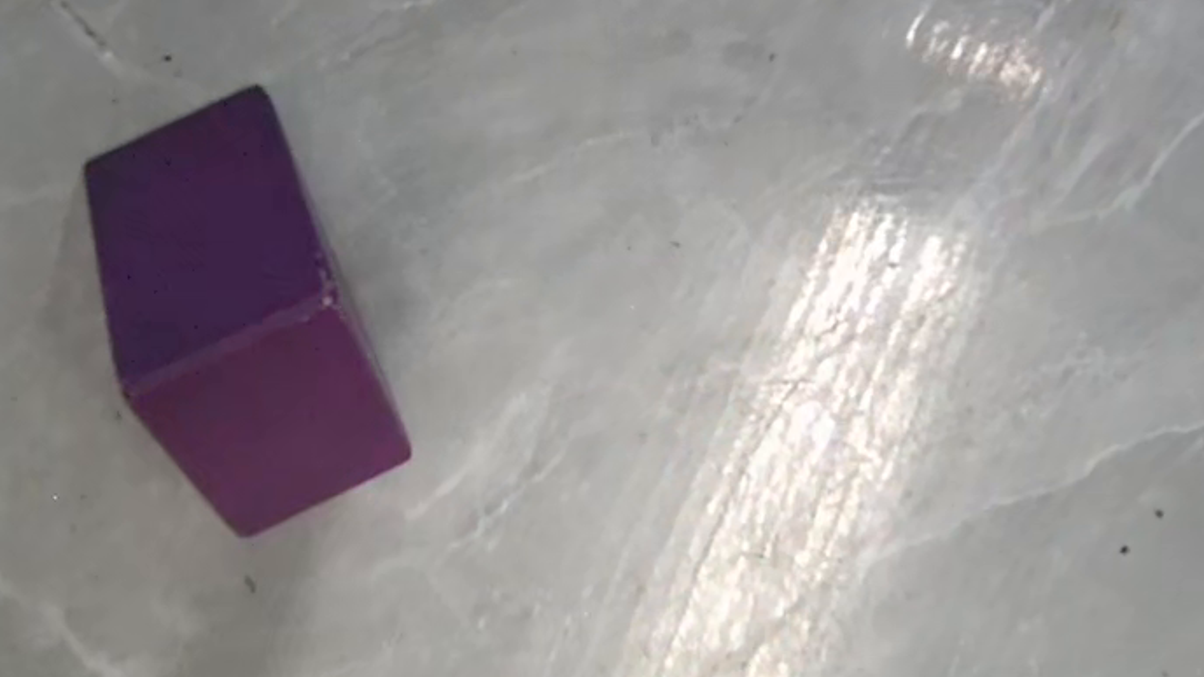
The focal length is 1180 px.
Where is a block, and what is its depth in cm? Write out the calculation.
Position in the image: (256, 390)
Opposite edges: (150, 131), (303, 509)
Size in pixels = √((303 - 150)² + (509 - 131)²) = 408 px
Actual size ≈ 5.6 cm
Depth = focal length × actual size / size in pixels = 1180 × 5.6 / 408 = 16.2 cm
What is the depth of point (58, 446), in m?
0.175
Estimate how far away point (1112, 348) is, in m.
0.194
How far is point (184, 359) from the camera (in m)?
0.148
